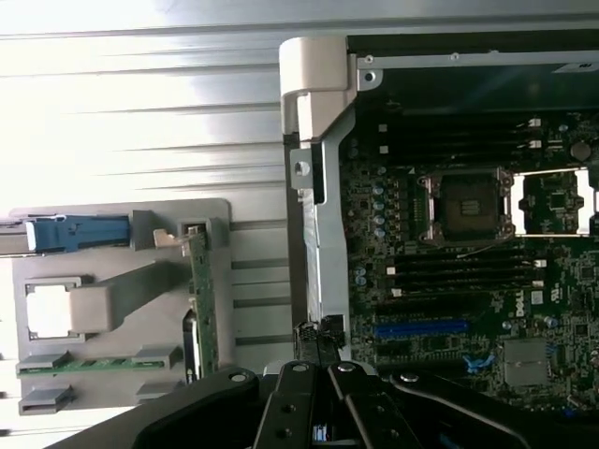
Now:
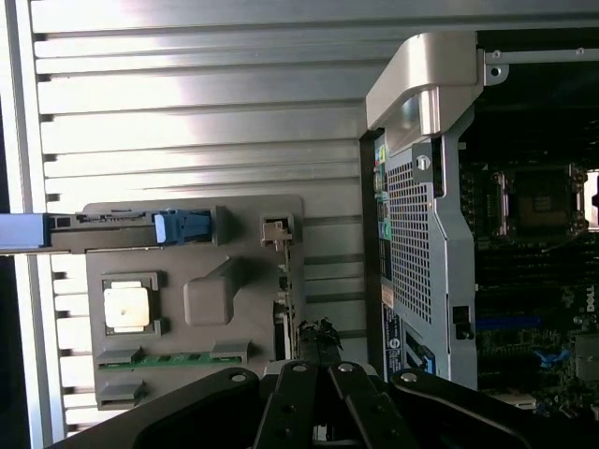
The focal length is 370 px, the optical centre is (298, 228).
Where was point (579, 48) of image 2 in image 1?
[454, 53]
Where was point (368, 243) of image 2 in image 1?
[292, 248]
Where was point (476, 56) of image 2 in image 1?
[348, 61]
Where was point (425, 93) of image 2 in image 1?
[301, 98]
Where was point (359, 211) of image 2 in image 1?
[286, 215]
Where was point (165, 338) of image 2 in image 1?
[90, 342]
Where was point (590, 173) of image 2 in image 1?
[516, 177]
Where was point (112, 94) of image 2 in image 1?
[38, 97]
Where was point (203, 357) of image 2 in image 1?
[127, 362]
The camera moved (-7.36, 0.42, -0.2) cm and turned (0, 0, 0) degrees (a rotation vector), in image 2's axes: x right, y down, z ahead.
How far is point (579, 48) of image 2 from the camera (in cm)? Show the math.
Same point in image 1: (454, 53)
Lens distortion: small
Without the rotation = (454, 53) rotated by (0, 0, 0) degrees = (454, 53)
Parallax in x = 454 - 579 = -125 px
Pixels from centre = 454 - 298 = 156 px
Depth = (focal length * move right - pixels from centre * move ahead) / parallax = (370 * (-7.36) - 156 * (-0.2)) / (-125) = (-2723.2 - (-31.2)) / (-125) = -2692 / (-125) = 21.5 cm
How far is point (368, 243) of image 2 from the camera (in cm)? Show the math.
Same point in image 1: (292, 248)
Lens distortion: small
Without the rotation = (292, 248) rotated by (0, 0, 0) degrees = (292, 248)
Parallax in x = 292 - 368 = -76 px
Pixels from centre = 292 - 298 = -6 px
Depth = (focal length * move right - pixels from centre * move ahead) / parallax = (370 * (-7.36) - (-6) * (-0.2)) / (-76) = (-2723.2 - 1.2) / (-76) = -2724.4 / (-76) = 35.8 cm
